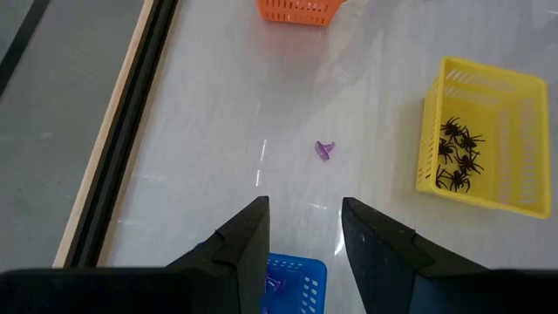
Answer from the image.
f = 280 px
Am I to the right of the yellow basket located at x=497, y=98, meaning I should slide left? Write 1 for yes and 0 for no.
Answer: 0
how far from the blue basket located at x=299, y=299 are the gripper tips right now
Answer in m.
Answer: The blue basket located at x=299, y=299 lies roughly 0.201 m from the fingertips.
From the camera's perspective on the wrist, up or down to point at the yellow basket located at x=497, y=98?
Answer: To face the yellow basket located at x=497, y=98 head-on, the arm should shift in its camera frame up.
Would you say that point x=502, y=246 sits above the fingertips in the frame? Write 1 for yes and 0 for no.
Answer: 0.
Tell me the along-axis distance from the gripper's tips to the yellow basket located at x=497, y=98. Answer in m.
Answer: In the gripper's forward direction, the gap from the tips to the yellow basket located at x=497, y=98 measures 0.234 m.
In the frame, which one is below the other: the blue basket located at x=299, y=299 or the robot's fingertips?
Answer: The blue basket located at x=299, y=299 appears below the robot's fingertips in the frame.
